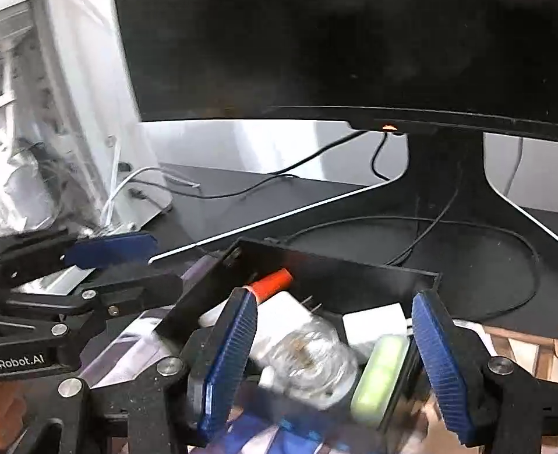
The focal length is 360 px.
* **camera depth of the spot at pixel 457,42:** 163 mm
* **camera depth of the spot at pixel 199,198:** 568 mm
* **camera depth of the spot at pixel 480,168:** 338 mm
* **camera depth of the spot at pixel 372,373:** 167 mm
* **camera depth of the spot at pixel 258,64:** 255 mm
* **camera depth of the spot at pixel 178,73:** 311 mm
